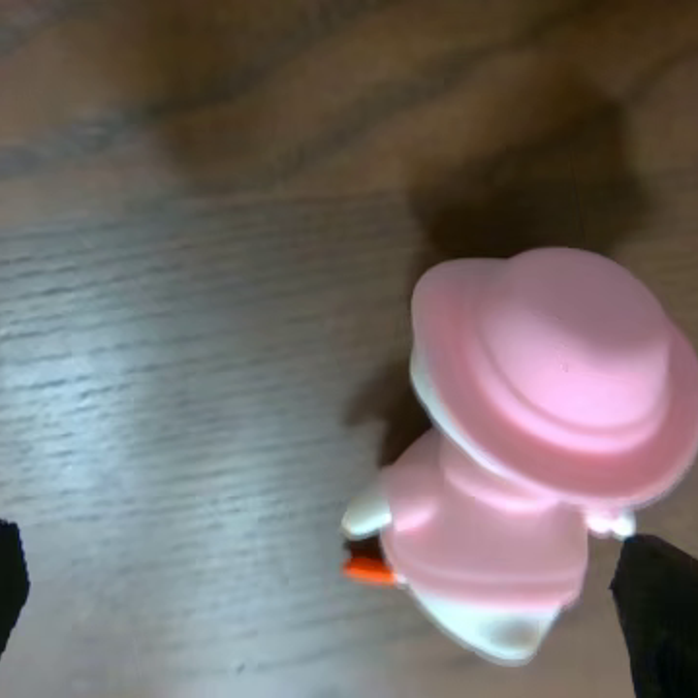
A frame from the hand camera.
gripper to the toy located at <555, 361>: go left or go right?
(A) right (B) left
A
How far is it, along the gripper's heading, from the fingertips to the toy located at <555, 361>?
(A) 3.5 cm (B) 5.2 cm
A
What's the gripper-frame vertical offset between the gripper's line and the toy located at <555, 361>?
Up: 1.9 cm
